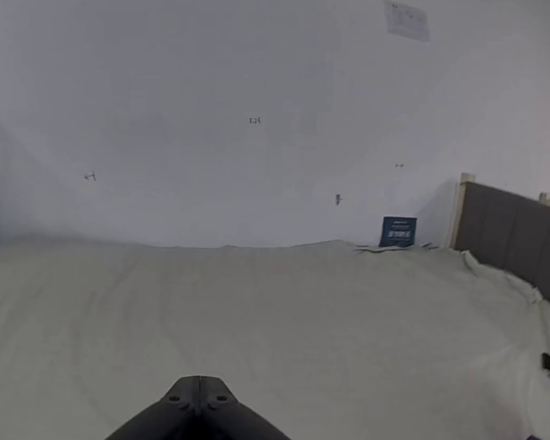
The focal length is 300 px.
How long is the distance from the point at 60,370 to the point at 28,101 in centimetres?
112.2

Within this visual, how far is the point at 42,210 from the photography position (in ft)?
3.254

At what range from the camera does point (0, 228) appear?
0.964 m

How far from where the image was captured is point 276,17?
0.992m

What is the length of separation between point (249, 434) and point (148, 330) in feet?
1.753

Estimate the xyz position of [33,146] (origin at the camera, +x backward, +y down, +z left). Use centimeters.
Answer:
(-92.7, -33.6, 95.6)

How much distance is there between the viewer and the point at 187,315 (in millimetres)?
595

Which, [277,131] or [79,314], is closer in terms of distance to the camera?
[79,314]

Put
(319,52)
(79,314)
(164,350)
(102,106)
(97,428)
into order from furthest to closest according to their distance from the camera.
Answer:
(319,52) → (102,106) → (79,314) → (164,350) → (97,428)

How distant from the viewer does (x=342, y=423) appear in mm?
366

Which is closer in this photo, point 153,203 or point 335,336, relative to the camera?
point 335,336

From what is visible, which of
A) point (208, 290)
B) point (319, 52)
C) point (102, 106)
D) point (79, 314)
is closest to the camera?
point (79, 314)

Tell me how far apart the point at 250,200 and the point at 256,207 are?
0.033 m

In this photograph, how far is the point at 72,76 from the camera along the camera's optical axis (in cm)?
89.9

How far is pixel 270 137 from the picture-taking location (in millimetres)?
1095

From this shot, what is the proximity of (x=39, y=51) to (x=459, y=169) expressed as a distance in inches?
74.06

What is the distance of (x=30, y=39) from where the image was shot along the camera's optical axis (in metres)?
0.814

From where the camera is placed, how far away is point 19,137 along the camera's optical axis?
0.904 m

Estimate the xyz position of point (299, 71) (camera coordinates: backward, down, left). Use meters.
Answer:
(-1.057, -0.555, -0.116)

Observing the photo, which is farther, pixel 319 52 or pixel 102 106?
pixel 319 52

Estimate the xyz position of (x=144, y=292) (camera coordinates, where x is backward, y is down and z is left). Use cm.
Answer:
(-66.8, 17.7, 31.5)

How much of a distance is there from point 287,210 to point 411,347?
0.719 meters

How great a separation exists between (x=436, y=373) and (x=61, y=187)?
134.1 centimetres
